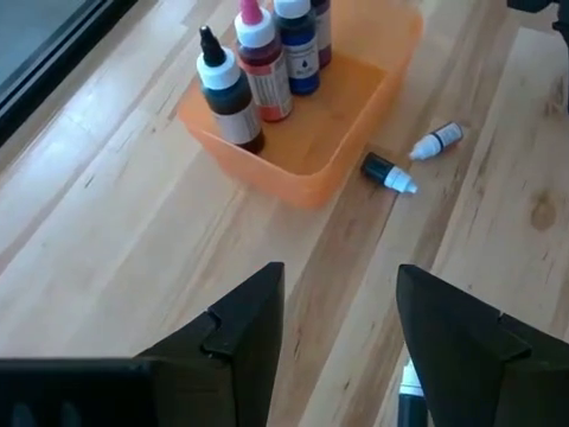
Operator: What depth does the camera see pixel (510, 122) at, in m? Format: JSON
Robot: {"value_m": 0.330}
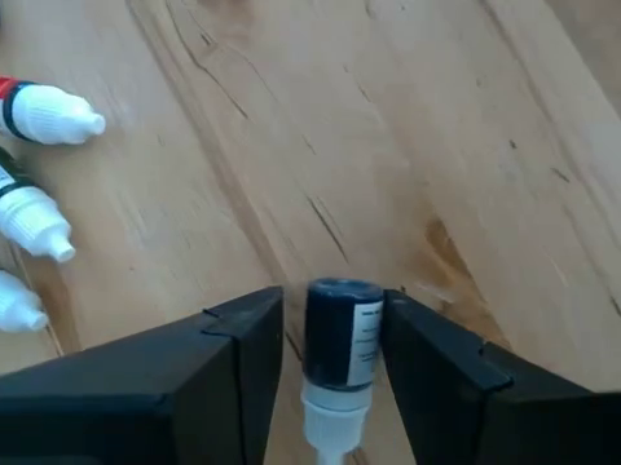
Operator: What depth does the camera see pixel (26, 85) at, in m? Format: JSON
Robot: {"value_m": 0.111}
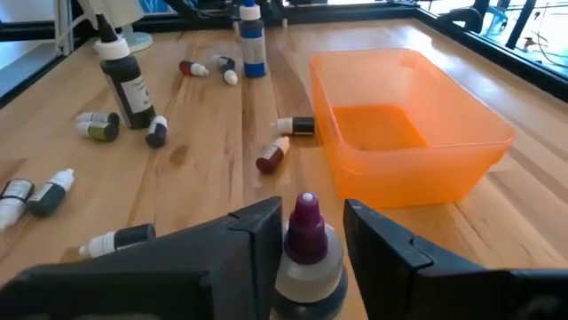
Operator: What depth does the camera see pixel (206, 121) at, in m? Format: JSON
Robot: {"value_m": 0.345}
